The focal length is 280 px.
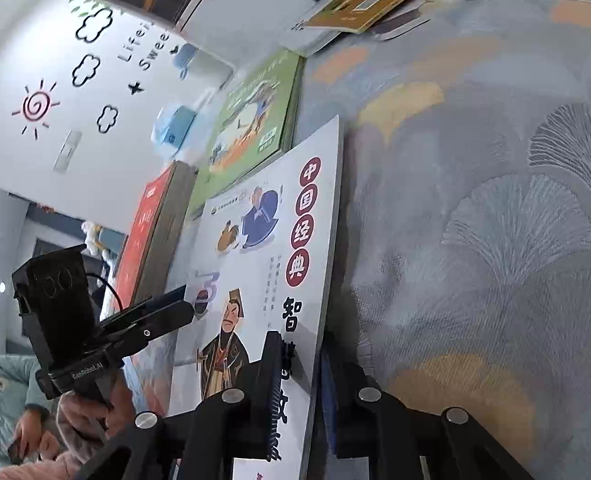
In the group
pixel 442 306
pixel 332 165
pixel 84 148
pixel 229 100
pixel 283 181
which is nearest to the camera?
pixel 442 306

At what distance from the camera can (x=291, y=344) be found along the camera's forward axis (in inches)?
4.81

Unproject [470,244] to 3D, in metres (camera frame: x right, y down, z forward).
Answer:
(0.060, 0.000, 0.085)

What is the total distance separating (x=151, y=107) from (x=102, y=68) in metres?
0.47

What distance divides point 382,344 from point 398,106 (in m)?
0.12

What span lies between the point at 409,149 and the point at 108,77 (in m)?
1.93

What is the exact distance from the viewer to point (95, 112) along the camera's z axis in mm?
1250

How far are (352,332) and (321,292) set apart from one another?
2.2cm

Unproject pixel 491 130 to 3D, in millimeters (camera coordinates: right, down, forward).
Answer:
(78, -47, 89)

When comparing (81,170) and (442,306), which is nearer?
(442,306)

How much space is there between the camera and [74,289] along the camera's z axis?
8.04 inches

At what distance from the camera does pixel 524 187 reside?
0.07 meters

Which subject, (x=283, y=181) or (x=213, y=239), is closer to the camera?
(x=283, y=181)

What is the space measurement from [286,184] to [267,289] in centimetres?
6.7

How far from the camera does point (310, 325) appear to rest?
0.389 feet

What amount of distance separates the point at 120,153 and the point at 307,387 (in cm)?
175.3

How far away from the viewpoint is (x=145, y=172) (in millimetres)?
1507

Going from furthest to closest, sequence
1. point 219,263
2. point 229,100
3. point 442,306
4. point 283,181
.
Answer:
point 229,100 → point 219,263 → point 283,181 → point 442,306

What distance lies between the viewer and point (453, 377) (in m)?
0.07

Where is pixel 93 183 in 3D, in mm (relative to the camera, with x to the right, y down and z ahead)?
(-1163, -357, 1325)

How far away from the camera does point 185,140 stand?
2.079 feet

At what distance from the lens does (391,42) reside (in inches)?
6.20

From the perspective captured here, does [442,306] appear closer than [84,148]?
Yes
